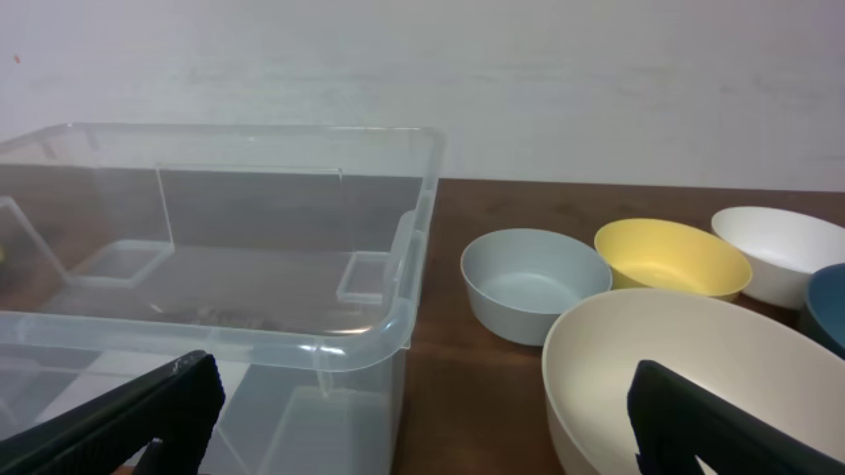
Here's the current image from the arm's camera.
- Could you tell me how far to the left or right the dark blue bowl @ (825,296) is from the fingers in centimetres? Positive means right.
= 27.8
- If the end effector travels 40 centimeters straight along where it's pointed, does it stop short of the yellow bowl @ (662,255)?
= no
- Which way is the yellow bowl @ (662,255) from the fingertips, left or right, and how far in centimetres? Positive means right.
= 23.0
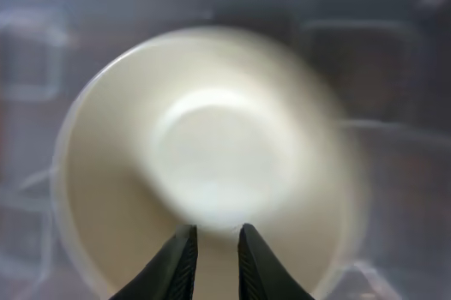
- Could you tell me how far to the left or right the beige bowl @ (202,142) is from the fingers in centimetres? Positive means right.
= -1.0
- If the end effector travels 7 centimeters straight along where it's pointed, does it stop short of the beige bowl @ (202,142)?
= yes
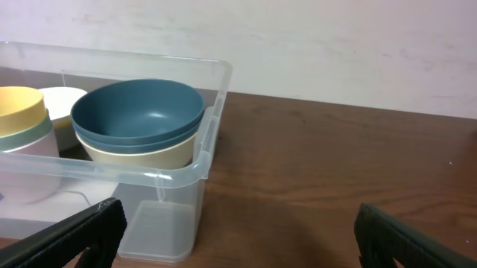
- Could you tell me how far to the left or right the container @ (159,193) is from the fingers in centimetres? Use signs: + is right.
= -5.3
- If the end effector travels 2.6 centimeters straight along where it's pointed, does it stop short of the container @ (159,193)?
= yes
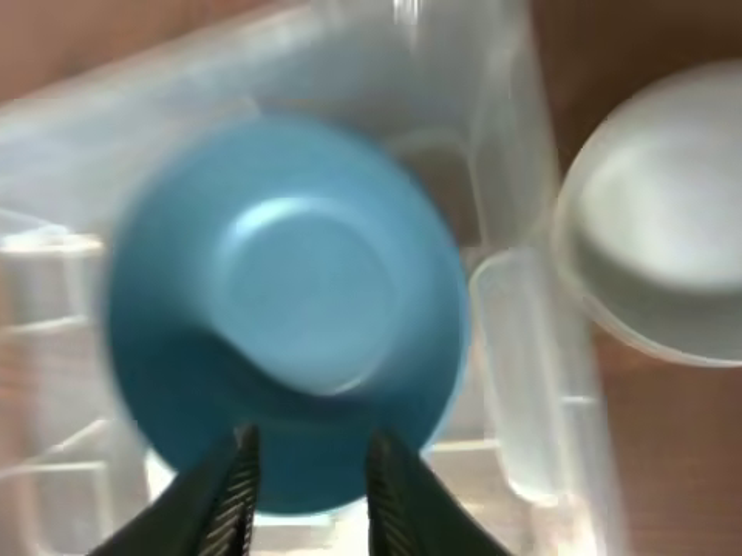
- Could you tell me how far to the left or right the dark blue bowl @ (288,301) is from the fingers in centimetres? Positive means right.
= -1.1
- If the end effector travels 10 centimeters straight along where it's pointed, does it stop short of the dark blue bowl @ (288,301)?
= yes
